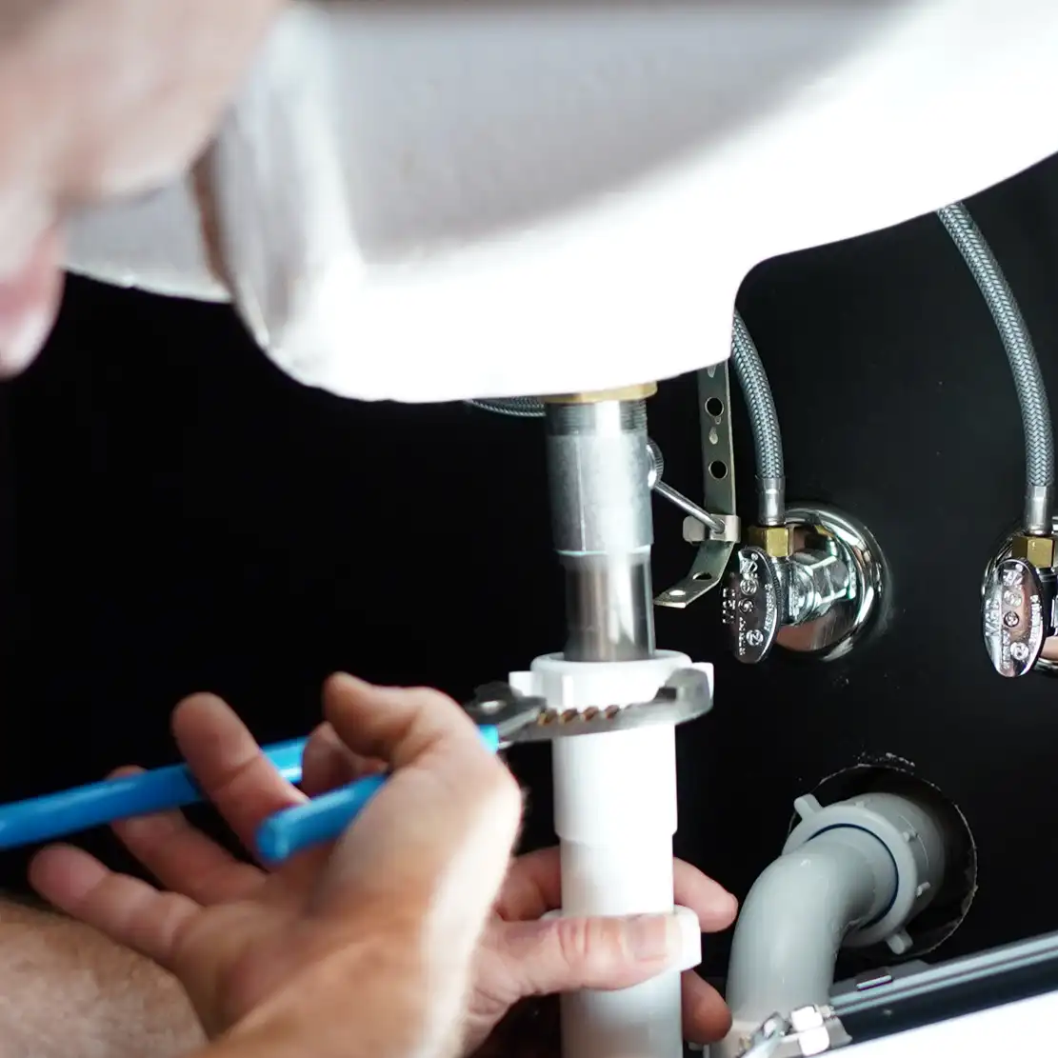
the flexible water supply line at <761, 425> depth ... 85.2 cm
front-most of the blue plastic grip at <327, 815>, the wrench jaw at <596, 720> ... the blue plastic grip
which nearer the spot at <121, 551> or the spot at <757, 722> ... the spot at <757, 722>
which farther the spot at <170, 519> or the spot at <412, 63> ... the spot at <170, 519>
